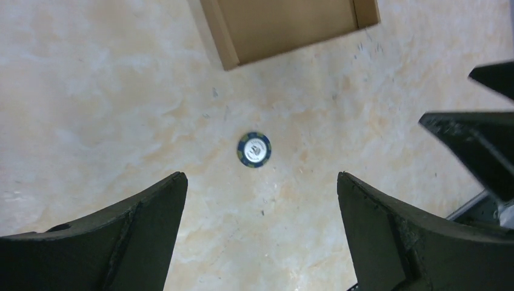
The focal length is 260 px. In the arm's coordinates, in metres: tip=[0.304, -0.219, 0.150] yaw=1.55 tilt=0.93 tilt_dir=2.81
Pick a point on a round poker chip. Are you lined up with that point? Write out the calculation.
Round poker chip: pixel (254, 147)
Going straight down, the gripper lands at: (210, 163)
Error right in the image ≈ 0.049 m
Error up in the image ≈ 0.018 m
Image right, in the arm's axes = (cos(yaw), sin(yaw)) = (cos(1.55), sin(1.55)) = (0.021, 1.000)
Image up, in the arm's axes = (-sin(yaw), cos(yaw)) = (-1.000, 0.021)
Move = error right × image right + error up × image up = 0.049 × (0.021, 1.000) + 0.018 × (-1.000, 0.021) = (-0.017, 0.049) m
New position = tip + move = (0.304, -0.219) + (-0.017, 0.049) = (0.287, -0.170) m
Distance to move = √((-0.017)² + 0.049²) = 0.052 m
Lined up (within 0.02 m)? 0.052 ≥ 0.02, so no
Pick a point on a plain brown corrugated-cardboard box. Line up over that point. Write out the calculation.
Plain brown corrugated-cardboard box: pixel (261, 28)
Going straight down, the gripper lands at: (210, 163)
Error right in the image ≈ 0.053 m
Error up in the image ≈ 0.147 m
Image right, in the arm's axes = (cos(yaw), sin(yaw)) = (cos(1.55), sin(1.55)) = (0.021, 1.000)
Image up, in the arm's axes = (-sin(yaw), cos(yaw)) = (-1.000, 0.021)
Move = error right × image right + error up × image up = 0.053 × (0.021, 1.000) + 0.147 × (-1.000, 0.021) = (-0.146, 0.056) m
New position = tip + move = (0.304, -0.219) + (-0.146, 0.056) = (0.158, -0.163) m
Distance to move = √((-0.146)² + 0.056²) = 0.156 m
Lined up to begin with (within 0.02 m)? 0.156 ≥ 0.02, so no
